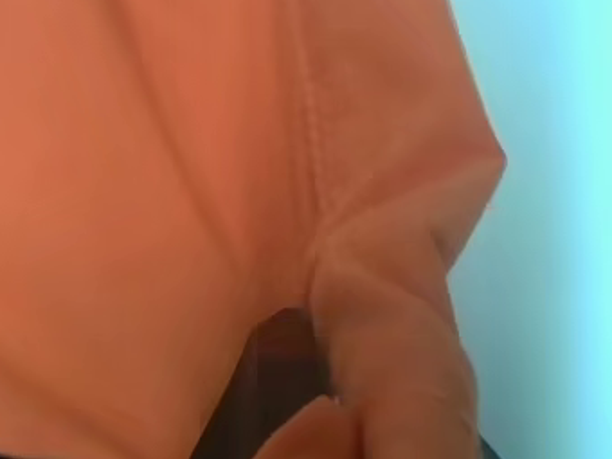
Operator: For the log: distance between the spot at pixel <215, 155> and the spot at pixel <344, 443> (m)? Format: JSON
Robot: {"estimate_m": 0.044}
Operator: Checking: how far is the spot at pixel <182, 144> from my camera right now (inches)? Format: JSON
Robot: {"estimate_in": 3.8}
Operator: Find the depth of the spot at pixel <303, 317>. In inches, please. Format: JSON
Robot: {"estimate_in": 2.9}
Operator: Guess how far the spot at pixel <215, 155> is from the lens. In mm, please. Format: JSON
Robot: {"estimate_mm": 94}
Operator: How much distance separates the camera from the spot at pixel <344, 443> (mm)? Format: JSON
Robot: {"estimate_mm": 66}
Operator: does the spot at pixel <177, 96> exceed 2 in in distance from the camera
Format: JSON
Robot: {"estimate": true}
